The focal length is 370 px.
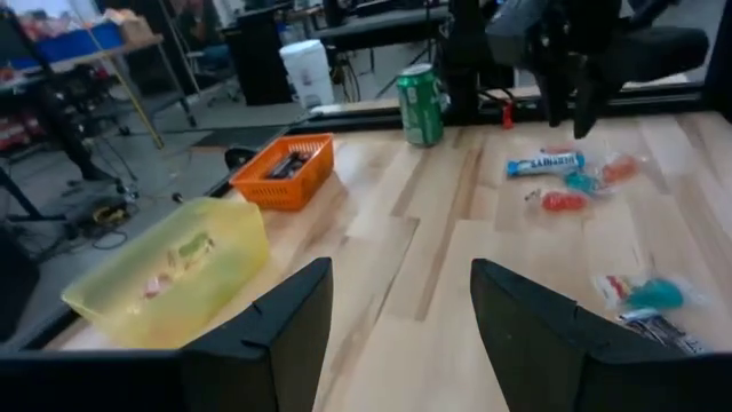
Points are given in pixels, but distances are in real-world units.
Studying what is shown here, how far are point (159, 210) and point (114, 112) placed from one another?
97.51 inches

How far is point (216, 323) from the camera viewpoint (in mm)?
385

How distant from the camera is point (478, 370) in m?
0.281

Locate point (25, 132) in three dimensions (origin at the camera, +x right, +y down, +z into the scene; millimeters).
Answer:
(-4218, -951, 4503)

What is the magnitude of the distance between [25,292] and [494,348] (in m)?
2.946

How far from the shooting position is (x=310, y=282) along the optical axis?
8.6 centimetres

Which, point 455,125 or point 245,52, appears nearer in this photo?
point 455,125

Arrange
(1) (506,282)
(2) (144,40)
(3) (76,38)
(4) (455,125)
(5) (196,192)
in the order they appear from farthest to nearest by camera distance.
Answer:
(2) (144,40), (3) (76,38), (5) (196,192), (4) (455,125), (1) (506,282)

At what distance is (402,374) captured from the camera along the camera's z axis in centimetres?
29.2

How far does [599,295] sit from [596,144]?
0.945 feet

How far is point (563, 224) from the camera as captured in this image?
0.394 metres

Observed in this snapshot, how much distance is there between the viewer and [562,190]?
44.2cm

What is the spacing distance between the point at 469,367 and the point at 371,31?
0.965 metres

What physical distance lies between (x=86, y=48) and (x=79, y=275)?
238.6cm

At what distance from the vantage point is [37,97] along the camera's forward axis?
2768mm

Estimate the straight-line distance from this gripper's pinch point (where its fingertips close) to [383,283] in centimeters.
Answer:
27.6

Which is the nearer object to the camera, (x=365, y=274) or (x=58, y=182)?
(x=365, y=274)

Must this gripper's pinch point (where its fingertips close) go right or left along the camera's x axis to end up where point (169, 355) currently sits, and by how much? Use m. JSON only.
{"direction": "left", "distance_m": 0.029}

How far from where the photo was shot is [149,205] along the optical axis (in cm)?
294.0

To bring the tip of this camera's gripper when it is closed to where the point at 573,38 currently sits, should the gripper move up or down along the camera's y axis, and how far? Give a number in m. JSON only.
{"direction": "up", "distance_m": 0.165}

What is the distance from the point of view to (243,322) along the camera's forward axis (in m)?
0.066

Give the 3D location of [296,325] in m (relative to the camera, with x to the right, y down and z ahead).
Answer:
(-0.013, 0.021, 0.068)

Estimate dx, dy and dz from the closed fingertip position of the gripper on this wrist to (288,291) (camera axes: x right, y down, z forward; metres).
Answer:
(-0.028, -0.001, -0.029)

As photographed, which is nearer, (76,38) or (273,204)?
(273,204)

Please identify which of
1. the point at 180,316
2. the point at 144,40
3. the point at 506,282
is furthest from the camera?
the point at 144,40

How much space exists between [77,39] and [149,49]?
86.9 centimetres

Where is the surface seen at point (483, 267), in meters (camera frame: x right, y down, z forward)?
(0.030, 0.015, 0.098)
